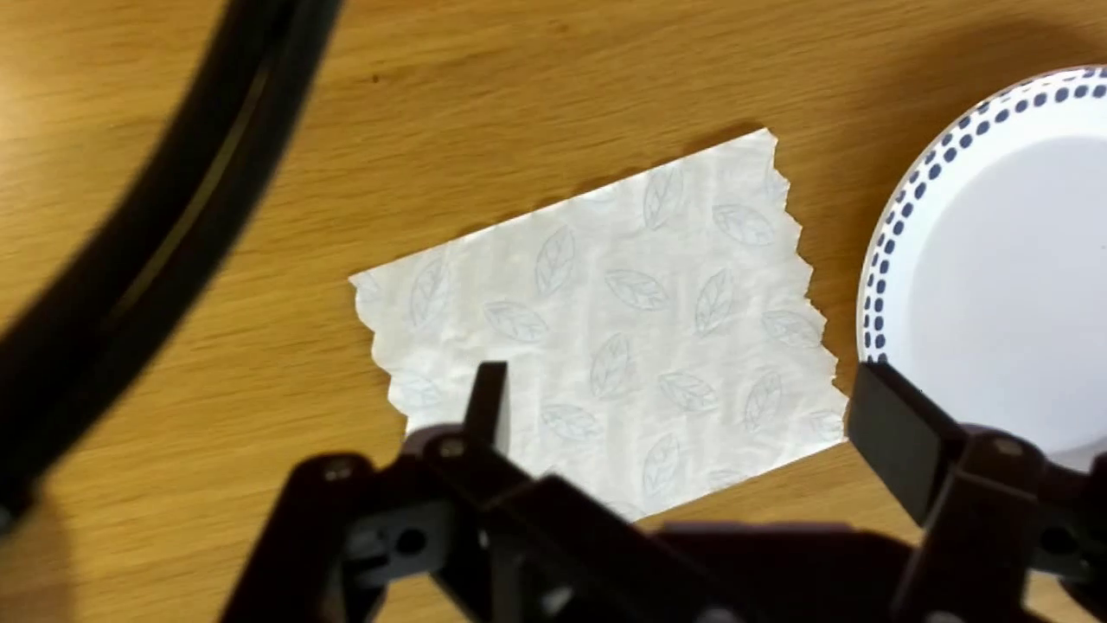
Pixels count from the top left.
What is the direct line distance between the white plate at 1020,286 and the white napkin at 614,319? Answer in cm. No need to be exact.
About 24cm.
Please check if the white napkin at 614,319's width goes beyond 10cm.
Yes.
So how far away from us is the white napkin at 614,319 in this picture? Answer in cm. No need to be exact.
About 36cm.
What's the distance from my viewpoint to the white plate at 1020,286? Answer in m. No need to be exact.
About 0.38m.
